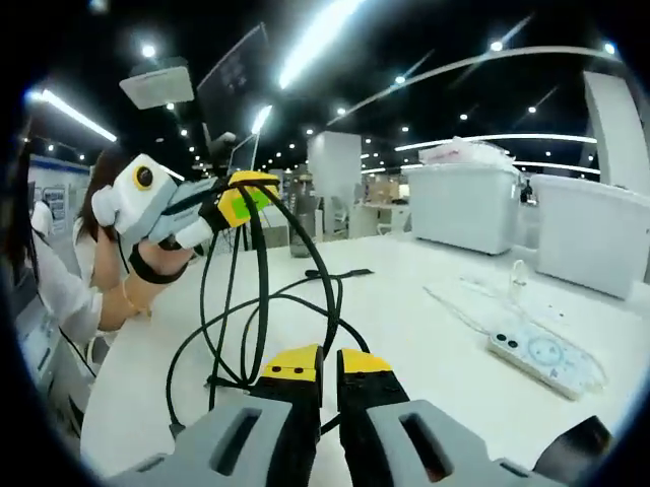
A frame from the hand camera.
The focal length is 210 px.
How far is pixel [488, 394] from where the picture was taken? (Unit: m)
0.119 meters

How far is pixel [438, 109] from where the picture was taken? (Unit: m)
3.384 meters

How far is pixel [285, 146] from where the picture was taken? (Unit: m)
5.179 meters

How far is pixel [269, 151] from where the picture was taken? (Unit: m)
5.105 meters

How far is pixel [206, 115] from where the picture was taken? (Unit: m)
0.820 meters

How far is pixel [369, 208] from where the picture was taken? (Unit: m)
3.925 meters

